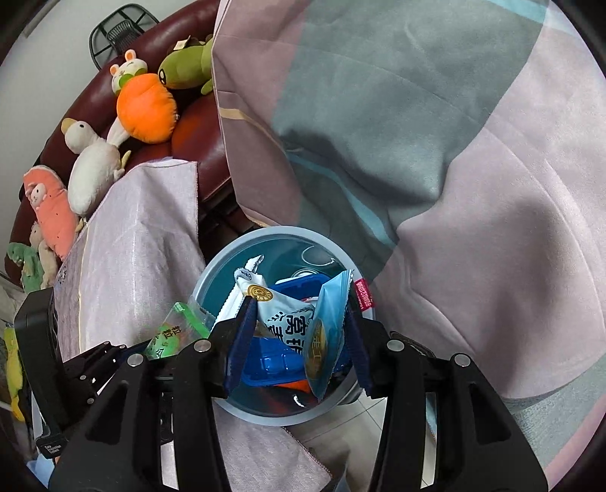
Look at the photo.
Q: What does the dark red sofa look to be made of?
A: leather or imitation leather
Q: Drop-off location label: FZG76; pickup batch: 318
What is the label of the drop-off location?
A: The drop-off location label is FZG76.
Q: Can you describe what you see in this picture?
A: Your black gripper is over a round blue bin holding wrappers and blue plastic, with a colour-blocked cloth on the right and a row of soft toys on a dark red sofa at the upper left.
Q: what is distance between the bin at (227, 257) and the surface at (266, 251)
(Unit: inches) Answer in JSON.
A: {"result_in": 2.1}
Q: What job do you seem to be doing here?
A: putting rubbish in a bin
